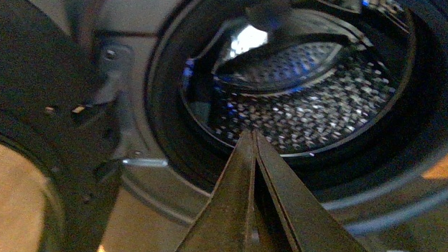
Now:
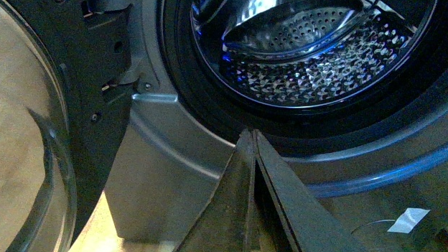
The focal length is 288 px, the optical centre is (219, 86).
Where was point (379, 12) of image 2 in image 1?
[364, 48]
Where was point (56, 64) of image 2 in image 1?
[48, 169]
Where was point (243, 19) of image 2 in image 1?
[233, 54]
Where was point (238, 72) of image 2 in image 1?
[229, 104]
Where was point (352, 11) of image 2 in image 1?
[340, 46]
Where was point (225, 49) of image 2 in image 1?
[216, 81]
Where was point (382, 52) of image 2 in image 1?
[368, 91]
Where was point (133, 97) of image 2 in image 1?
[125, 162]
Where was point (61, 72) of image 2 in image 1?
[53, 174]
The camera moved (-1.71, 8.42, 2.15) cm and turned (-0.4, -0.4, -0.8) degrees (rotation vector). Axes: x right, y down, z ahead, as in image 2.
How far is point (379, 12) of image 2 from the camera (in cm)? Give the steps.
Same point in image 1: (364, 48)
Lens distortion: small
Without the rotation = (364, 48) rotated by (0.4, 0.4, 0.8) degrees = (367, 48)
Disparity in y = 48 - 12 = 36 px
Pixels from centre = 48 - 86 = -38 px
Depth = (focal length * move down - pixels from centre * move ahead) / disparity = (288 * 8.42 - (-38) * 2.15) / 36 = (2424.96 - (-81.7)) / 36 = 2506.66 / 36 = 69.6 cm
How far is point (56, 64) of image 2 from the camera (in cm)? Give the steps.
Same point in image 1: (48, 169)
Lens distortion: small
Without the rotation = (48, 169) rotated by (0.4, 0.4, 0.8) degrees = (50, 164)
Disparity in y = 164 - 64 = 100 px
Pixels from centre = 164 - 86 = 78 px
Depth = (focal length * move down - pixels from centre * move ahead) / disparity = (288 * 8.42 - 78 * 2.15) / 100 = (2424.96 - 167.7) / 100 = 2257.26 / 100 = 22.6 cm
